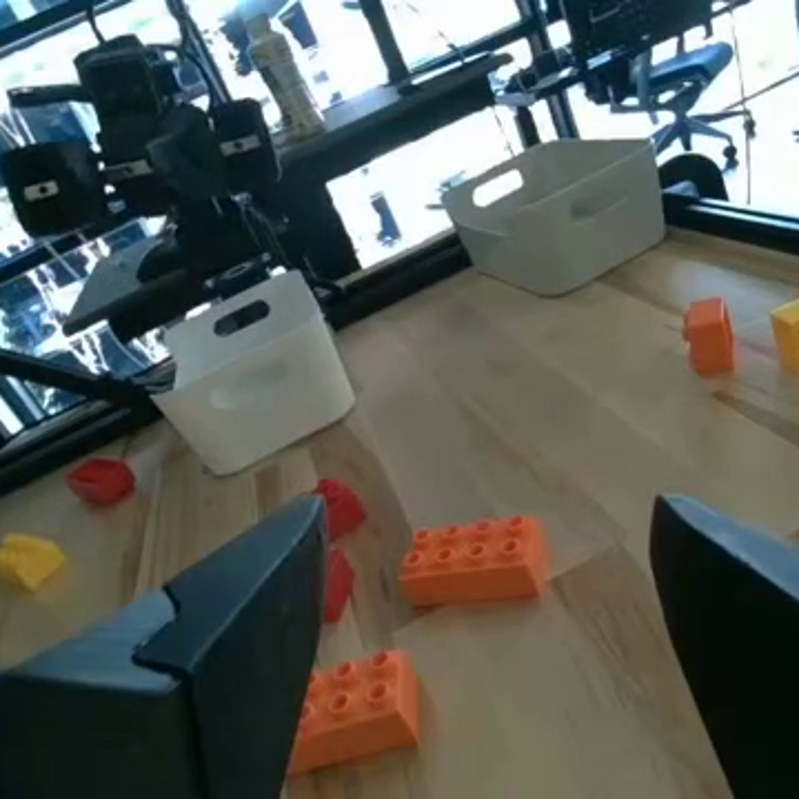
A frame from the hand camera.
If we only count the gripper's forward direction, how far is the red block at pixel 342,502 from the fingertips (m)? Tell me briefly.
0.276 meters more.

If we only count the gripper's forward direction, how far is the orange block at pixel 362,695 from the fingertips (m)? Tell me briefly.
0.126 meters more.

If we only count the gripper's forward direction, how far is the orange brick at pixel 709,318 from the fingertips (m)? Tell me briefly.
0.302 meters more.

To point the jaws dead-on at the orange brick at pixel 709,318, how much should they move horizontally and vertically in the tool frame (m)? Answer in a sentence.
Move the gripper 0.149 meters right and 0.043 meters down.

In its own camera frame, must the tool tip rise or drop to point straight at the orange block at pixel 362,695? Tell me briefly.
Should be down.

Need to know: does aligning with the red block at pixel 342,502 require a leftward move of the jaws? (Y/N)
Y.

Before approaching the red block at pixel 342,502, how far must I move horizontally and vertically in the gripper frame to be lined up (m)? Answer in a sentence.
To center the red block at pixel 342,502 on the tool axis, the gripper moves 0.060 meters left and 0.146 meters down.

